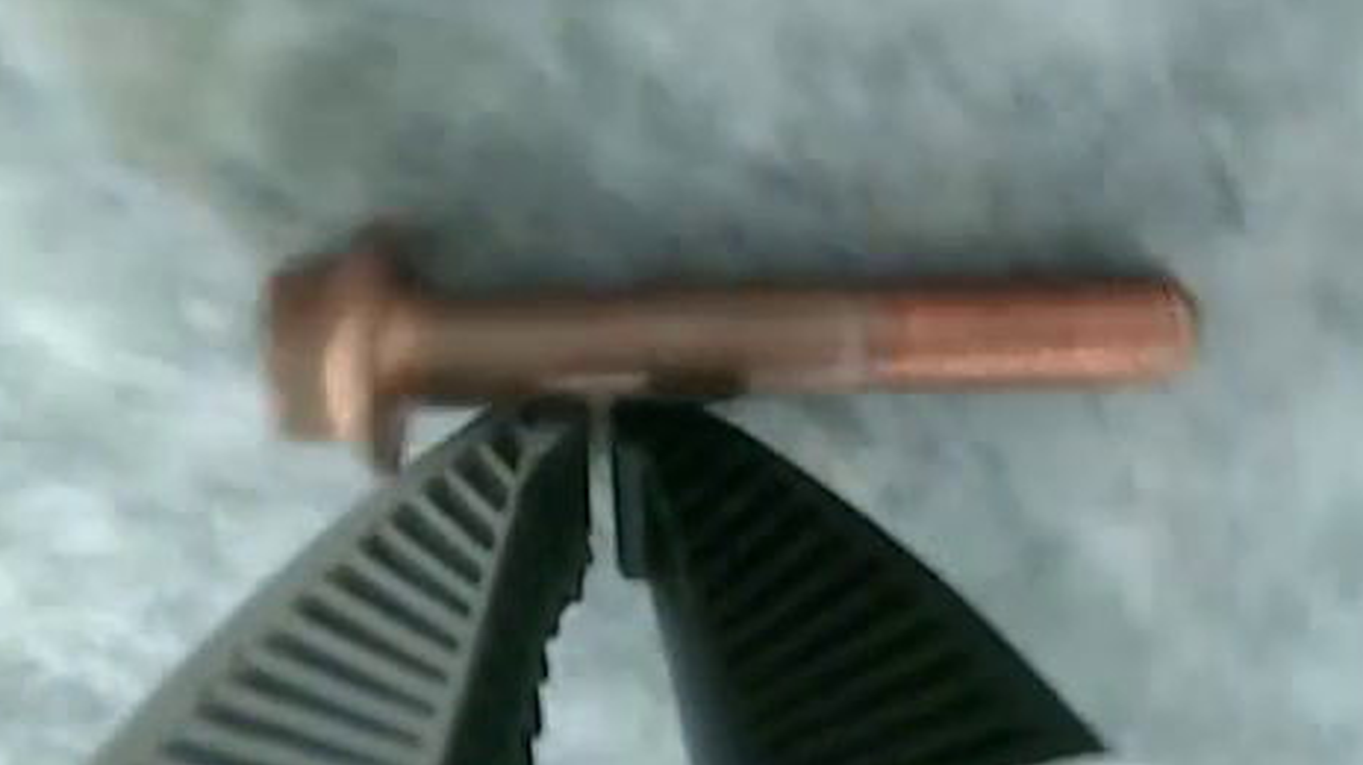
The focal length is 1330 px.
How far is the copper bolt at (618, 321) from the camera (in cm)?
12.2
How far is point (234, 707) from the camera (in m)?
0.09
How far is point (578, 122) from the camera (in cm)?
11.9
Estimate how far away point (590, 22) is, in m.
0.11
